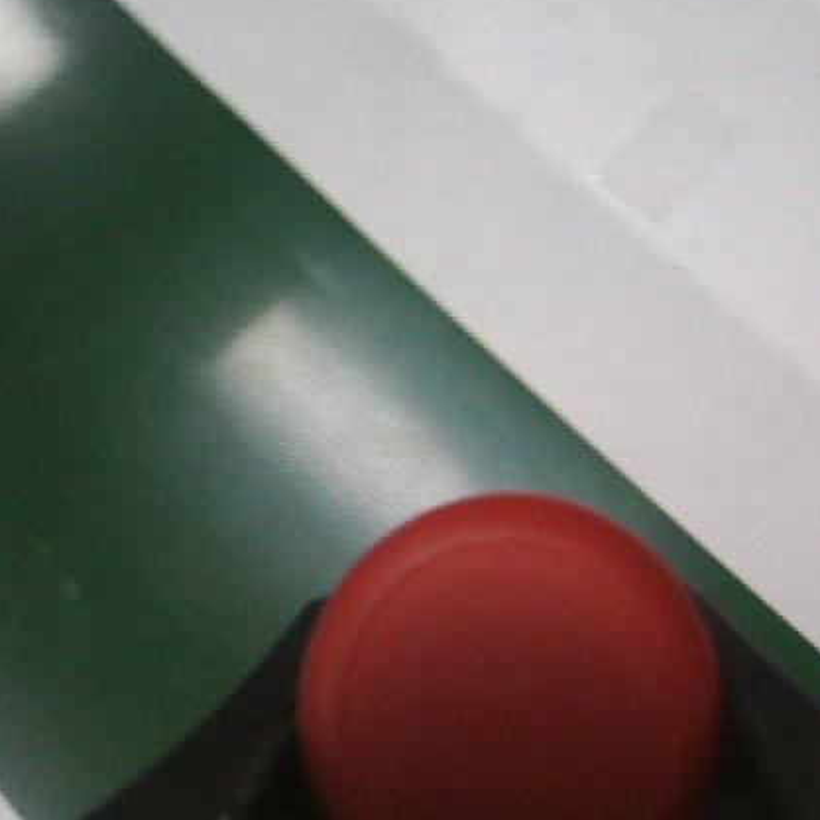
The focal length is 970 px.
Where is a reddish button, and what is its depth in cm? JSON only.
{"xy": [510, 701], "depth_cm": 7.9}
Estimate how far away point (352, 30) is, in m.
0.340
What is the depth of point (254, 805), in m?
0.072
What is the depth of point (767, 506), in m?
0.291
